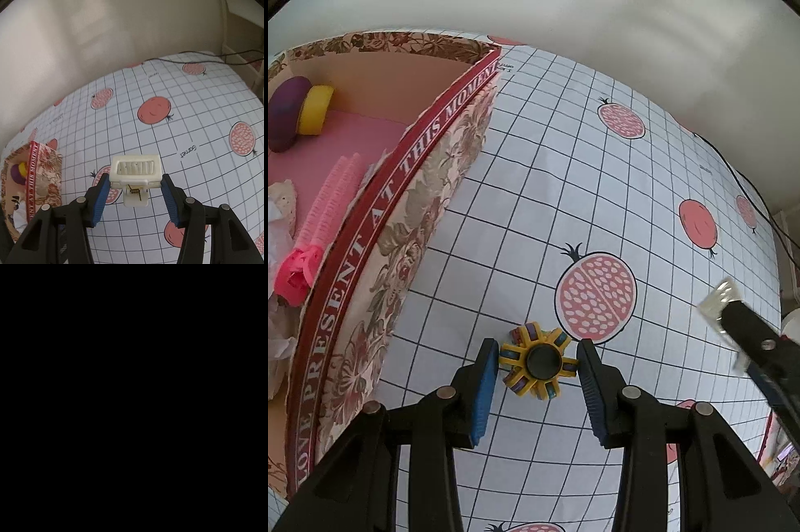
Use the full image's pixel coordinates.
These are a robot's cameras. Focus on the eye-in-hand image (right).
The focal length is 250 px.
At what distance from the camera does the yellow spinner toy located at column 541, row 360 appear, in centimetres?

10.3

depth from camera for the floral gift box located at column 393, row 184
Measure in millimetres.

71

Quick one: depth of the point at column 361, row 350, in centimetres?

8.3

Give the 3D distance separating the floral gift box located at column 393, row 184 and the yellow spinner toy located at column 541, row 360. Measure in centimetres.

9.0

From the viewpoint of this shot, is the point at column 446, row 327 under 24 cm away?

Yep.

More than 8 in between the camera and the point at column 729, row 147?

Yep.

